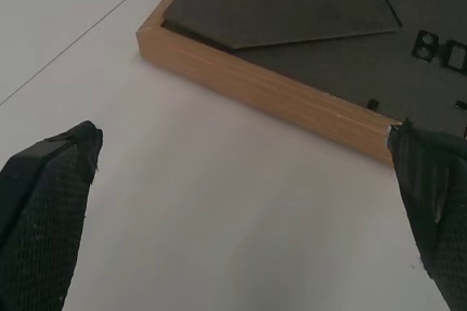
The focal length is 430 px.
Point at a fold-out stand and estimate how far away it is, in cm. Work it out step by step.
Location: (284, 15)
Endpoints: (165, 12), (399, 21)
Span in the image = √((399 - 165)² + (21 - 12)²) = 234 px
True span ≈ 12.1 cm
Distance from the camera = focal length · true span / span in the image = 430 · 12.1 / 234 = 22.2 cm
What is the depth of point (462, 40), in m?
0.215
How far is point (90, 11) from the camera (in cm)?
26.7
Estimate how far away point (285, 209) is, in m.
0.199
